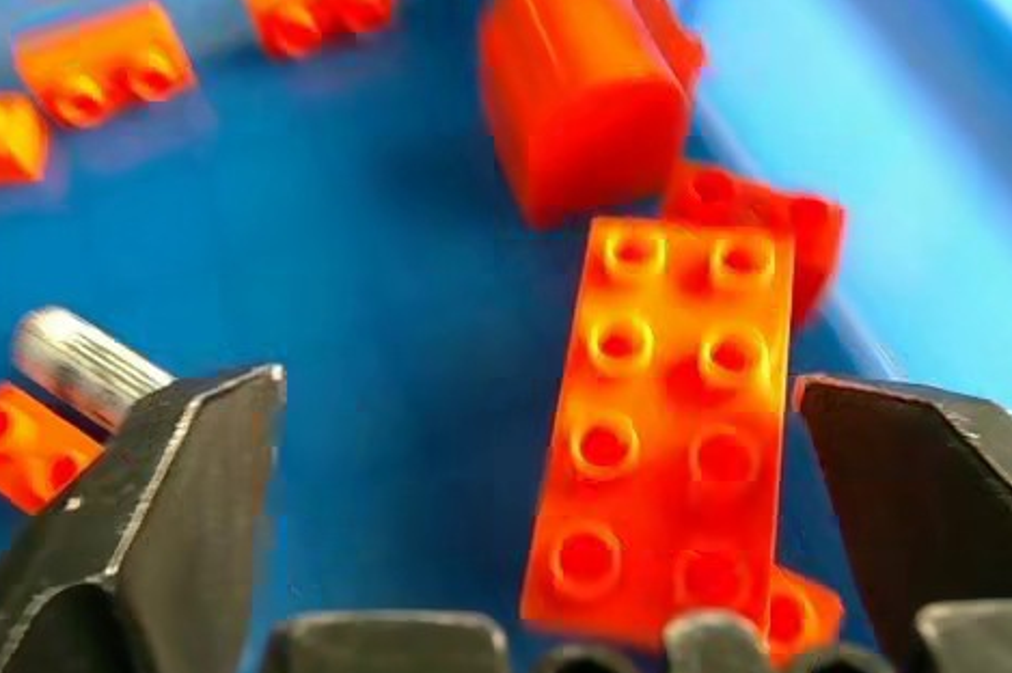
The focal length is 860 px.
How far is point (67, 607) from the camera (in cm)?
5.9
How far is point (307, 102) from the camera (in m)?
0.182
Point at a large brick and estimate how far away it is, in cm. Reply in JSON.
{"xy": [665, 426], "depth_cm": 10.6}
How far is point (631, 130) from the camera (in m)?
0.148
